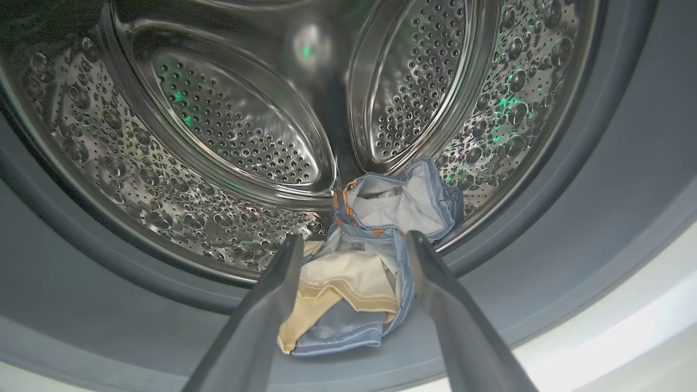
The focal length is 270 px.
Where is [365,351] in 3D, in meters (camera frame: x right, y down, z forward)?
(0.011, 0.096, 0.178)

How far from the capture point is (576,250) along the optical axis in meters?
0.14

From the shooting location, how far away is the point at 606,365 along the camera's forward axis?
167 mm

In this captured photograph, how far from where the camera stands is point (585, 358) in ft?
0.55

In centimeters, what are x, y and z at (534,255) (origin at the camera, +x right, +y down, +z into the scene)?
(11.0, 2.8, 15.7)

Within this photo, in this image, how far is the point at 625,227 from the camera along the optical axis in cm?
11.8

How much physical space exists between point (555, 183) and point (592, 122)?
37mm

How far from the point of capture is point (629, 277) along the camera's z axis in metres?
0.11

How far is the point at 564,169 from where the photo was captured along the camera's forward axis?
151mm

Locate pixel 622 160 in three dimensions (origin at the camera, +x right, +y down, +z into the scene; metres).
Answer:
(0.130, -0.023, 0.122)

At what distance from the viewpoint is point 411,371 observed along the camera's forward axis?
0.534ft

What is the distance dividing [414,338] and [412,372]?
21 millimetres

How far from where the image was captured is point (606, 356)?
0.539 ft

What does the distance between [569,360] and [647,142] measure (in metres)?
0.14

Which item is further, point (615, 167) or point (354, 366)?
point (354, 366)

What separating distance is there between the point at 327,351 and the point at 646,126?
0.21 m

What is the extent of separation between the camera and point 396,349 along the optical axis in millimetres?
175

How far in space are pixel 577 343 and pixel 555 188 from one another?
9.6cm

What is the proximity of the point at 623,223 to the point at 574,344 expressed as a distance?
3.47 inches
